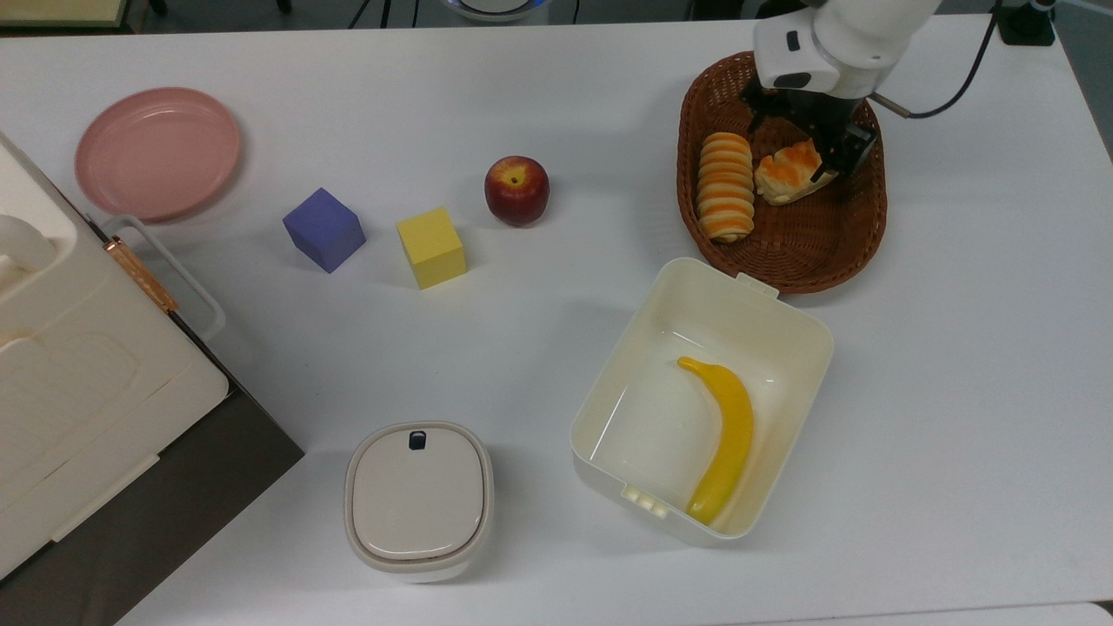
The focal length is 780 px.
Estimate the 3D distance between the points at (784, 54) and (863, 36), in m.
0.074
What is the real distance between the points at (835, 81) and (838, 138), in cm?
14.2
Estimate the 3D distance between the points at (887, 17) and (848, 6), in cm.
3.4
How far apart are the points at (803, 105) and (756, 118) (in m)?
0.112
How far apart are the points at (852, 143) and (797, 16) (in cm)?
16.0
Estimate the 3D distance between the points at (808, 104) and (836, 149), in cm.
10.7
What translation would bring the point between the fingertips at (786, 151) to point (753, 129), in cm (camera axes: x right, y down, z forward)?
-4.0, -2.4, -0.5
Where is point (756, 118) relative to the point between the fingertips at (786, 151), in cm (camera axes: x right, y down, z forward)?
-4.2, -3.3, -2.2
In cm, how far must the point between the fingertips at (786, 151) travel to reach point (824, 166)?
6.0
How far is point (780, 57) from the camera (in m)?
0.718
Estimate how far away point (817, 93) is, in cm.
75.5
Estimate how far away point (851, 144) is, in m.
0.811
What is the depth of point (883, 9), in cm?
63.0
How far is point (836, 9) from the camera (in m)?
0.667
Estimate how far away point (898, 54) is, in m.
0.692
